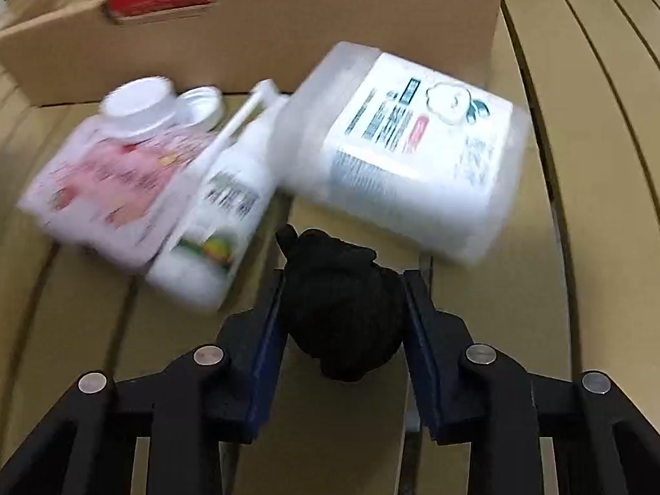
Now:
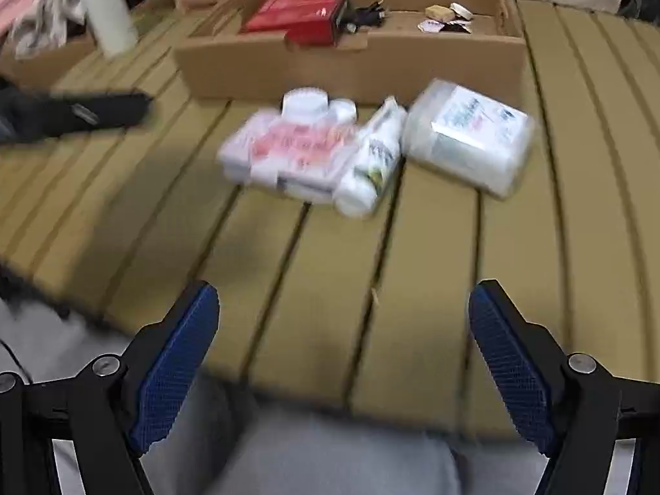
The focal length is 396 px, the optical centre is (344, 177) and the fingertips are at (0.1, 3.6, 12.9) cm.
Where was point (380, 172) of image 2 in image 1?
[228, 234]
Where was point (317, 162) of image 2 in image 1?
[135, 214]
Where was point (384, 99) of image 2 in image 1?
[255, 86]
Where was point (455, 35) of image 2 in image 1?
out of view
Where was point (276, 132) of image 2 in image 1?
[95, 155]
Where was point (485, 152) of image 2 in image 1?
[436, 190]
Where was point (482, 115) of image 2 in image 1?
[427, 113]
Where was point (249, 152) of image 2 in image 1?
[52, 196]
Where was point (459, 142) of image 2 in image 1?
[382, 171]
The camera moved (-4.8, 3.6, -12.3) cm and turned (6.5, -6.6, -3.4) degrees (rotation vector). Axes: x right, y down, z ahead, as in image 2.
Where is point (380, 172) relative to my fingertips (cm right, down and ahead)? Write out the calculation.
Match in image 1: (228, 234)
Lens distortion: small
With the camera's turn undone = (228, 234) rotated by (-6.5, 6.6, 3.4) degrees = (270, 273)
Parallax in x = 270 − 380 = -110 px
Pixels from centre = 270 − 344 = -74 px
Depth = (focal length × move right − pixels from centre × move ahead) / parallax = (396 × (-4.8) − (-74) × (-12.3)) / (-110) = (-1900.8 − 910.2) / (-110) = -2811 / (-110) = 25.6 cm
Right of the camera = (x − centre x) × depth / focal length = (380 − 344) × 25.6 / 396 = 2.3 cm
Down from the camera = (y − centre y) × depth / focal length = (172 − 177) × 25.6 / 396 = -0.3 cm
Offset = (right, down, depth) − fingertips = (2.3, -0.3, 25.6) − (0.1, 3.6, 12.9) = (2.2, -3.9, 12.7) cm
Between the fingers? no
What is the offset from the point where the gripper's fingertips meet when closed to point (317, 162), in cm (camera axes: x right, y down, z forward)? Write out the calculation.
Match in image 1: (135, 214)
Lens distortion: too large to triangulate
Depth ≈ 27.0 cm
Right of the camera = (x − centre x) × depth / focal length = (317 − 344) × 27.0 / 396 = -1.8 cm
Down from the camera = (y − centre y) × depth / focal length = (162 − 177) × 27.0 / 396 = -1.0 cm
Offset = (right, down, depth) − fingertips = (-1.8, -1.0, 27.0) − (0.1, 3.6, 12.9) = (-1.9, -4.6, 14.1) cm
Between the fingers? no
